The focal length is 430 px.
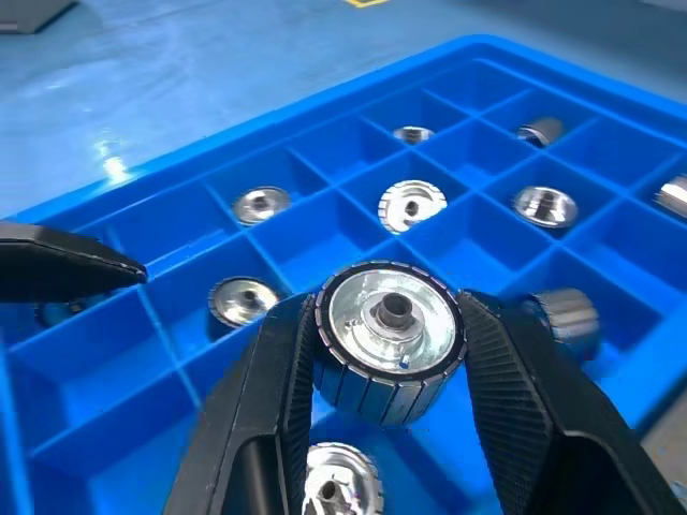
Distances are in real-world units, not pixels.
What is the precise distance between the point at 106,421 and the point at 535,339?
155 millimetres

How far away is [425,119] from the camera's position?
300 millimetres

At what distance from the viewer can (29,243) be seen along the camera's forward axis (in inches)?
4.55

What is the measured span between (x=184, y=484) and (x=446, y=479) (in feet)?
0.453

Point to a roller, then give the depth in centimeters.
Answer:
[388,341], 8.9 centimeters

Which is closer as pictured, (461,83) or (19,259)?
(19,259)

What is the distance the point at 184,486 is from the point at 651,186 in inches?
9.98

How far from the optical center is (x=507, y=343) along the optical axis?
0.238ft

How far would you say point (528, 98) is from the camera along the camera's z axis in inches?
10.96

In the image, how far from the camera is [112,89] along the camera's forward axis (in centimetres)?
43.9

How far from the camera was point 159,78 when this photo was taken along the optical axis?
44.4cm

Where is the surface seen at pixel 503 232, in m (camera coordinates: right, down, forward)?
(0.086, -0.013, 0.219)

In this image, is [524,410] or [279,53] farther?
[279,53]

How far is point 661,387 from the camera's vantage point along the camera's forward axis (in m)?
0.129

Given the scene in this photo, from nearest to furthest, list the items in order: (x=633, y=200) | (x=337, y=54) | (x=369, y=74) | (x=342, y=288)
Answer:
(x=342, y=288)
(x=633, y=200)
(x=369, y=74)
(x=337, y=54)

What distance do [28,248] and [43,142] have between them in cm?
33.9

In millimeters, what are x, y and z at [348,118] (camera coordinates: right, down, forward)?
(6, -89, 272)

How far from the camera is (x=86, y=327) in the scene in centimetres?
18.7
